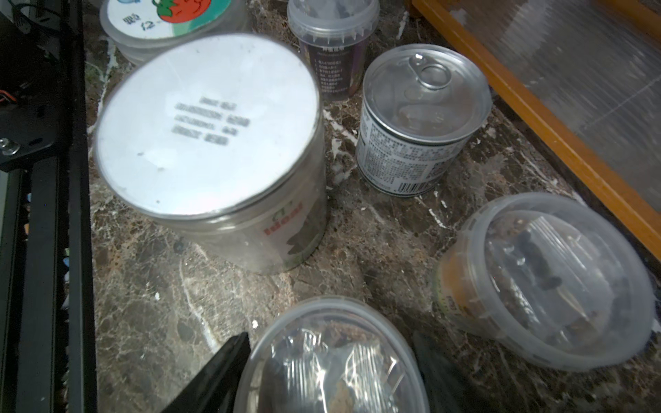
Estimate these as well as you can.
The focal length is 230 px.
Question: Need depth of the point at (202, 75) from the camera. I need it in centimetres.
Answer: It's about 9.4 cm away.

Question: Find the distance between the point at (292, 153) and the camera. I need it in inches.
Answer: 3.1 in or so.

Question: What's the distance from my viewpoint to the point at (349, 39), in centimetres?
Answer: 16.5 cm, roughly.

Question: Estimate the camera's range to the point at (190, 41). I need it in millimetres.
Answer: 103 mm.

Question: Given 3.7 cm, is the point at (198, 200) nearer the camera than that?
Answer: no

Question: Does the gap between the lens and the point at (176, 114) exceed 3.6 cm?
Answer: yes

